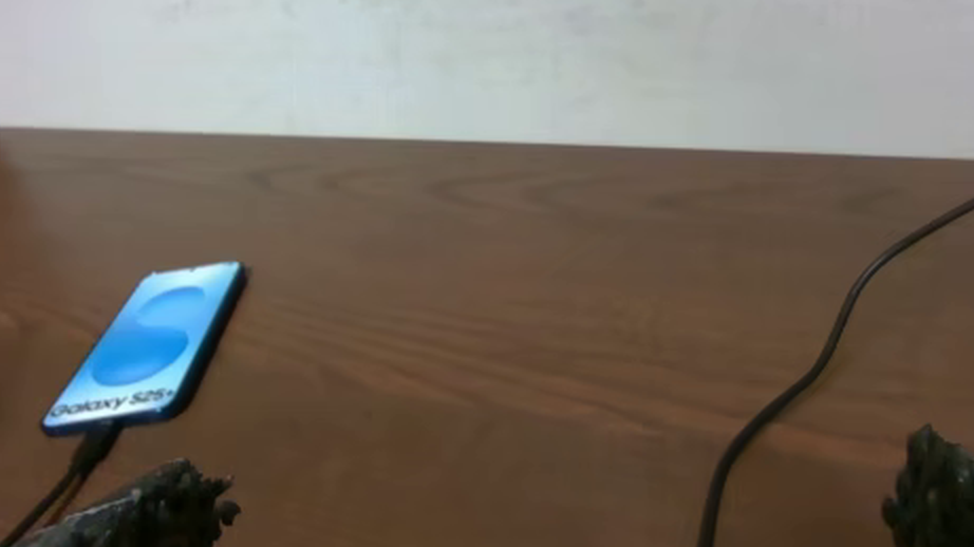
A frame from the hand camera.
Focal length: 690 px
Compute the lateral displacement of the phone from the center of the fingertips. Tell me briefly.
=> Maybe 22.9 centimetres left.
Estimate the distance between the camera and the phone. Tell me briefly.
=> I'd estimate 38.6 centimetres.
